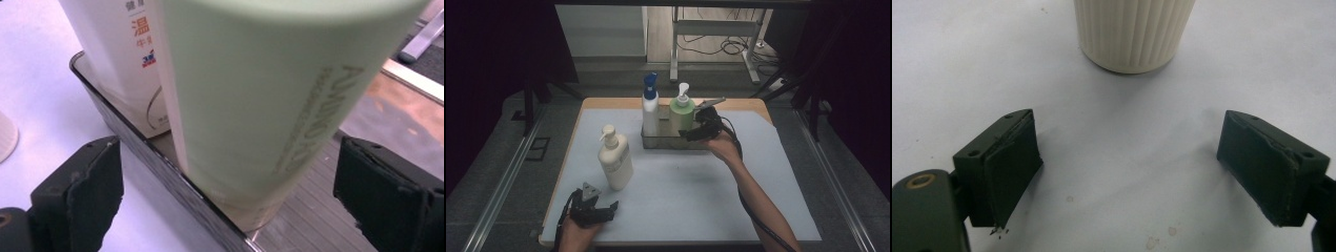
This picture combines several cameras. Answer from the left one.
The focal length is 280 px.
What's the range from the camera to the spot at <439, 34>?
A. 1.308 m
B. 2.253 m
A
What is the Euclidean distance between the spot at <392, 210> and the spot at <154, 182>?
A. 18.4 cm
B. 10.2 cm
A
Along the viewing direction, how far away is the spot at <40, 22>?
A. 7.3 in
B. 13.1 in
B
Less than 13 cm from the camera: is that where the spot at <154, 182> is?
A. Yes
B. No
B
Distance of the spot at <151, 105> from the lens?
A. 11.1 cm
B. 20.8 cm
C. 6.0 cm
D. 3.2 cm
B
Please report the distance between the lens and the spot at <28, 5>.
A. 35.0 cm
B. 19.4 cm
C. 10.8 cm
A
